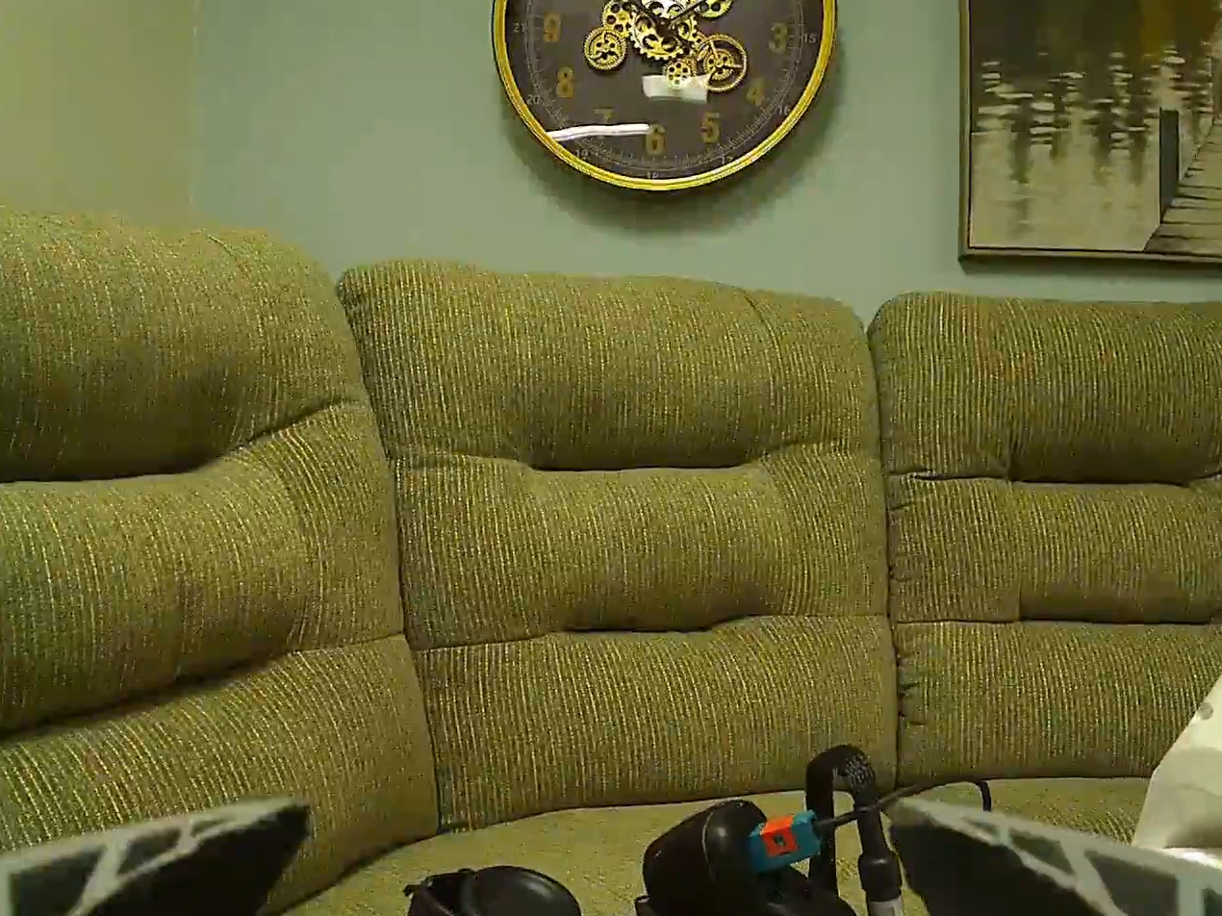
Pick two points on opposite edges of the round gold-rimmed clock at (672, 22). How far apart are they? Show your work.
Physical span ~ 59.8 cm
Edges: (494, 22), (835, 22)
Span in pixels = 835 - 494 = 341 px
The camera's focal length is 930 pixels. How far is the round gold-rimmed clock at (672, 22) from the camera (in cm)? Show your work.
Distance from the camera = focal length * physical span / span in pixels = 930 * 59.8 / 341 = 163.1 cm
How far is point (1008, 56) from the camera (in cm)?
154.1
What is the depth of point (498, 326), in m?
1.124
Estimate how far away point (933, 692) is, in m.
1.223
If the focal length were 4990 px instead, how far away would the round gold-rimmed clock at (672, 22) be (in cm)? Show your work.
Distance from the camera = focal length * physical span / span in pixels = 4990 * 59.8 / 341 = 875.1 cm
